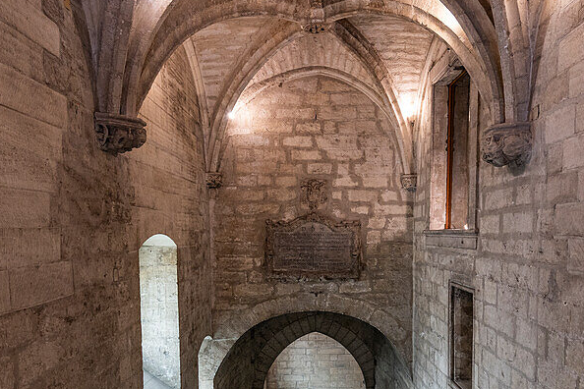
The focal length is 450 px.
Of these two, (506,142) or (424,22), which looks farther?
(424,22)

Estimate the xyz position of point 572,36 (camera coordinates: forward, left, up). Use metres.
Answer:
(2.52, -1.60, 0.88)

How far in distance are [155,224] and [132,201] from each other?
668 mm

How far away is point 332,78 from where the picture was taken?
22.4 ft

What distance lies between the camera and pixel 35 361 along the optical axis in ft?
7.89

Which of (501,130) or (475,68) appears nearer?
(501,130)

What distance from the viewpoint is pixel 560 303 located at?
2.45 m

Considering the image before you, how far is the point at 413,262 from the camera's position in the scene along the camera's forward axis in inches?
256

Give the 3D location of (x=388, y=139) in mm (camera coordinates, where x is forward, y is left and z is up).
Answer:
(6820, -1495, 797)

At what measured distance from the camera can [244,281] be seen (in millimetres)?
6783

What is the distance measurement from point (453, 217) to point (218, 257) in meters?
3.50

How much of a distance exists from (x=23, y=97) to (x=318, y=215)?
4.70m

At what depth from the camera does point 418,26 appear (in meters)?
5.65

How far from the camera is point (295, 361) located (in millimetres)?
11510

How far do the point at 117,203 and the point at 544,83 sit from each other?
311 centimetres

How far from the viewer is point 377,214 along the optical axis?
265 inches

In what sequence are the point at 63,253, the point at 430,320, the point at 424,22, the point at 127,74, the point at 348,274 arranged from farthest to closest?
the point at 348,274, the point at 430,320, the point at 424,22, the point at 127,74, the point at 63,253

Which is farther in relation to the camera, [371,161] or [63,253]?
[371,161]

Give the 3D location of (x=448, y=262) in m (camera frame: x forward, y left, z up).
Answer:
(4.72, -1.74, -0.76)

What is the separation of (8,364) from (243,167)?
4.94 meters

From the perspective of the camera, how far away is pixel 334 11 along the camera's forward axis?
4994 mm

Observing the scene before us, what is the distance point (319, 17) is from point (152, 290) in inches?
141

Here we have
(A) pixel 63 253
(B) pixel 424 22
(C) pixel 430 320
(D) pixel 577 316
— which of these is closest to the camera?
(D) pixel 577 316
